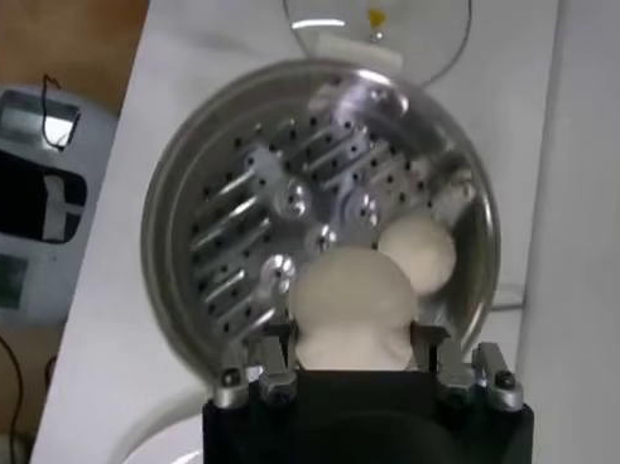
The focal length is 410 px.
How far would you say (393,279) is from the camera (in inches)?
9.15

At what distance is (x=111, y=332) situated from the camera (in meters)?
0.52

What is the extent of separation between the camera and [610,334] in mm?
428

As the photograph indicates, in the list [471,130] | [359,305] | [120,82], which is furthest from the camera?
[120,82]

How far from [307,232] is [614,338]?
349 millimetres

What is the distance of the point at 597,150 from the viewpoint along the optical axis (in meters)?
0.50

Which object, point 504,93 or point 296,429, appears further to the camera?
point 504,93

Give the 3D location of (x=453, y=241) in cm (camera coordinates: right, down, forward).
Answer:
(14.1, 0.9, 39.5)

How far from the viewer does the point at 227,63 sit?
0.57 metres

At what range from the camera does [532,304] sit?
22.12 inches

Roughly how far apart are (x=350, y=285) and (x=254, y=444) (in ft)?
0.38

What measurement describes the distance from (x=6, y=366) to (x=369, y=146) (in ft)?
4.05

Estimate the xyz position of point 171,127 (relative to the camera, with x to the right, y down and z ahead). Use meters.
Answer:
(-0.181, -0.137, 0.554)

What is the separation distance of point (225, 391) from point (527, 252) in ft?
1.82

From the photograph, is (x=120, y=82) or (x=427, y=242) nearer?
(x=427, y=242)

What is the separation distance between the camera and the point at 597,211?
0.48 m

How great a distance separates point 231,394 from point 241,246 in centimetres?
25.8

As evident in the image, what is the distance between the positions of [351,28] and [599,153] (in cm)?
36.5

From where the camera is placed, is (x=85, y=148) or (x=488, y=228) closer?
(x=488, y=228)

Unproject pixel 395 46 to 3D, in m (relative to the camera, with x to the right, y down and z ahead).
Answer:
(0.123, -0.265, 0.582)

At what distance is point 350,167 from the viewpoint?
0.42 m

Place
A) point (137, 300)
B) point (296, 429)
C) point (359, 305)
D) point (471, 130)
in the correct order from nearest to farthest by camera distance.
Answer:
point (296, 429) → point (359, 305) → point (137, 300) → point (471, 130)

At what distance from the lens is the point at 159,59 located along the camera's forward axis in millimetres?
562
